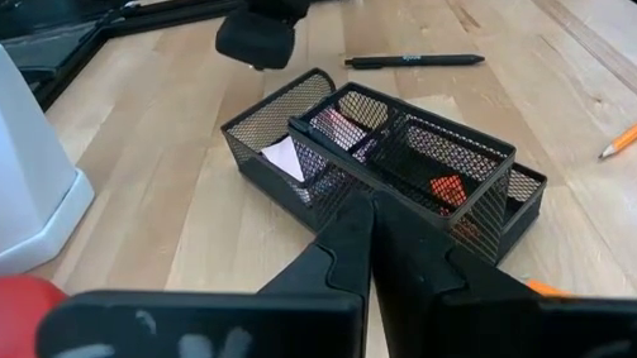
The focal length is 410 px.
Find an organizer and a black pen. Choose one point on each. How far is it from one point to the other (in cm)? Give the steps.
Organizer: pixel (375, 144), depth ≈ 25.4 cm
Black pen: pixel (435, 60), depth ≈ 43.0 cm
Offset in the image plane ≈ 12.2 cm
Depth offset = 43.0 - 25.4 = 17.6 cm
Straight-line distance = √(offset in the image plane² + depth offset²) = √(12.2² + 17.6²) = 21.4 cm
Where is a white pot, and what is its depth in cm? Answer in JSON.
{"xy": [1, 189], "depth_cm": 28.1}
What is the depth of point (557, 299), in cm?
3.6
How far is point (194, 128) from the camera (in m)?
0.424
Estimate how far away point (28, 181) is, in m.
0.295
